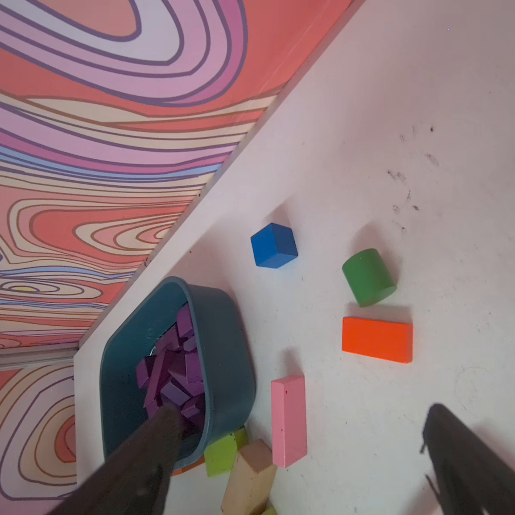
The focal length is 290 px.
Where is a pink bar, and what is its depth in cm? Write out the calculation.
Pixel: (287, 389)
Edges: (271, 422), (305, 421)
Size in the image = sqrt((305 - 271)^2 + (422 - 421)^2) = 34 px
Physical size: about 3.0 cm
Distance = focal length * physical size / size in the image = 290 * 3.0 / 34 = 25.6 cm
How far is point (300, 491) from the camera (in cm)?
25.5
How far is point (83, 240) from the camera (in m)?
0.453
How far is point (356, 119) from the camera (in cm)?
25.8
